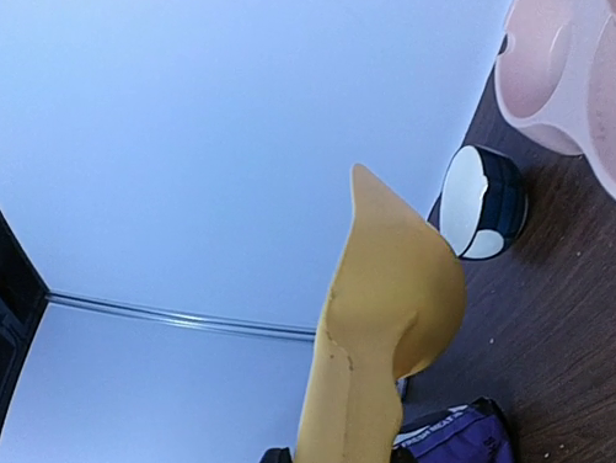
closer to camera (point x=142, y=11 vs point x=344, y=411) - Point x=344, y=411.
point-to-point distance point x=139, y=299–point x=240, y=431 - 437 mm.
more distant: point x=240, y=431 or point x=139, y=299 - Point x=139, y=299.
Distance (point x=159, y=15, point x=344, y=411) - 562 mm.
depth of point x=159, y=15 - 489 mm.
